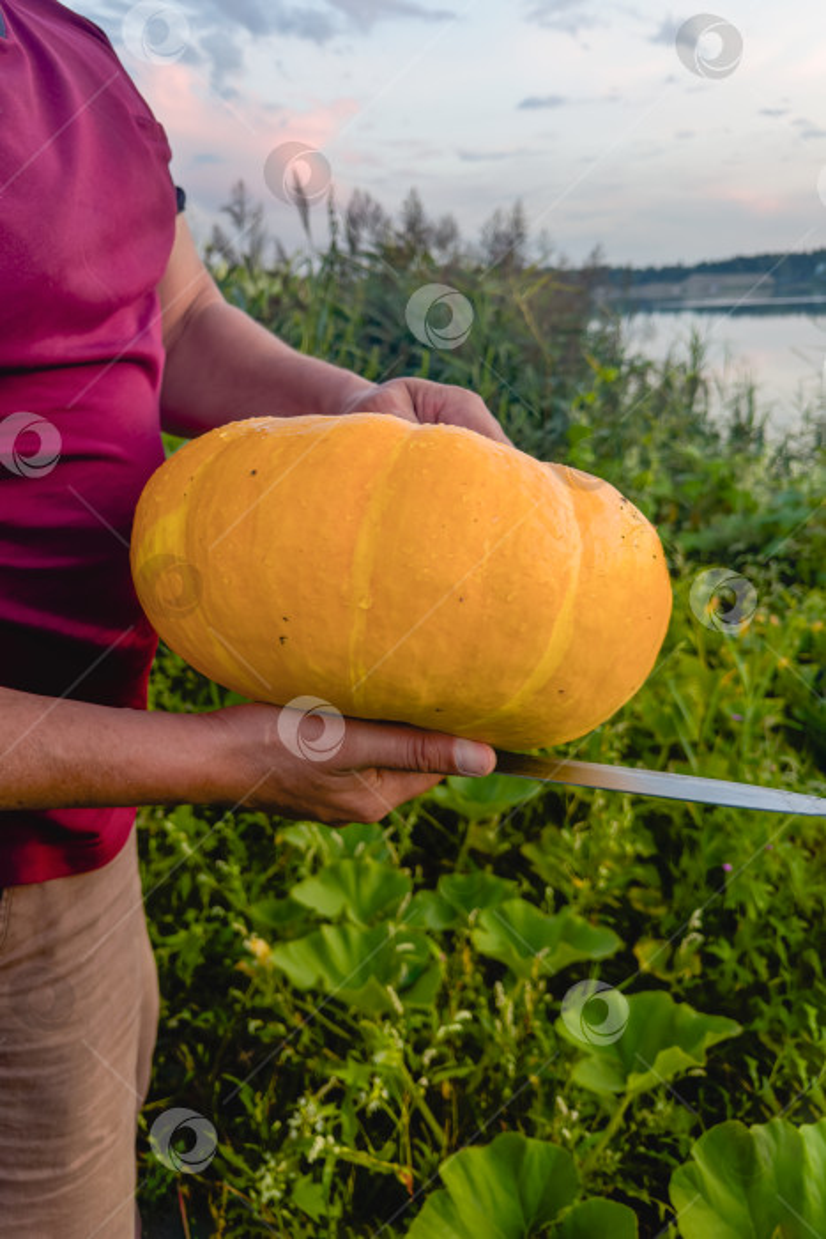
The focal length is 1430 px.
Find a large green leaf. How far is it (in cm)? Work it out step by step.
Position in the image: (517, 1197)
Edges: (434, 1192), (630, 1209)
Apparent size = sqrt((630 - 434)**2 + (1209 - 1192)**2) = 197 px
True size ~ 17.5 cm
Distance = focal length * true size / apparent size = 1430 * 17.5 / 197 = 127.0 cm
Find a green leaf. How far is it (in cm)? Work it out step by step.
Position in the image: (637, 1038)
Edges: (559, 1031), (734, 1036)
Apparent size = sqrt((734 - 559)**2 + (1036 - 1031)**2) = 175 px
True size ~ 17.2 cm
Distance = focal length * true size / apparent size = 1430 * 17.2 / 175 = 140.5 cm
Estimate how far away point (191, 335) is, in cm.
154.3
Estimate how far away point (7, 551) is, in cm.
119.4
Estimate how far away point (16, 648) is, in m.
1.21
